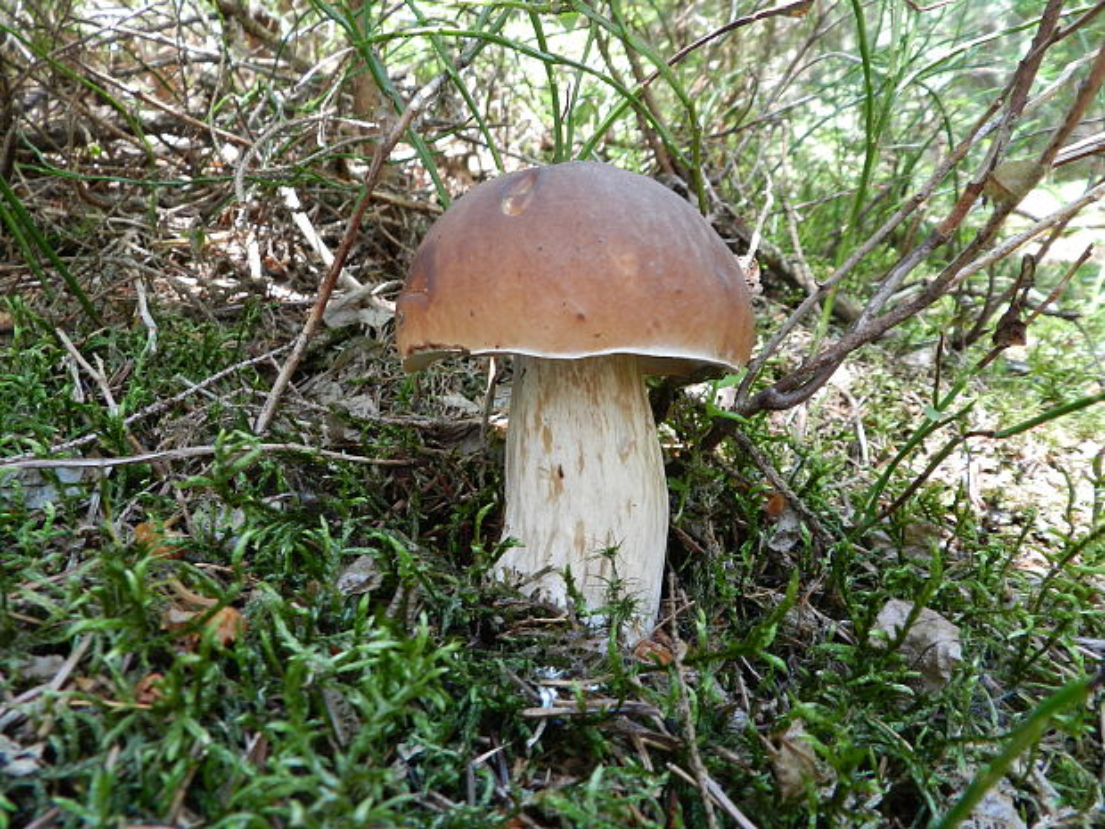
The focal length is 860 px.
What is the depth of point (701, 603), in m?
0.27
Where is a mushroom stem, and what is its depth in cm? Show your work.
Location: (587, 484)
Endpoints: (569, 362), (633, 637)
Span in the image = sqrt((633 - 569)^2 + (637 - 362)^2) = 282 px
Real span ≈ 8.7 cm
Distance = focal length * real span / span in the image = 860 * 8.7 / 282 = 26.5 cm
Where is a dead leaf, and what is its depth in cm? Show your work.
Location: (920, 642)
Endpoints: (883, 608), (952, 671)
Span in the image = sqrt((952 - 883)^2 + (671 - 608)^2) = 93 px
Real span ≈ 2.7 cm
Distance = focal length * real span / span in the image = 860 * 2.7 / 93 = 25.0 cm
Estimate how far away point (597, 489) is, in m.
0.26
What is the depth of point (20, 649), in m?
0.19
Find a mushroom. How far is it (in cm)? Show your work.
Location: (578, 355)
Endpoints: (560, 166), (631, 637)
Span in the image = sqrt((631 - 560)^2 + (637 - 166)^2) = 476 px
Real span ≈ 13.2 cm
Distance = focal length * real span / span in the image = 860 * 13.2 / 476 = 23.8 cm
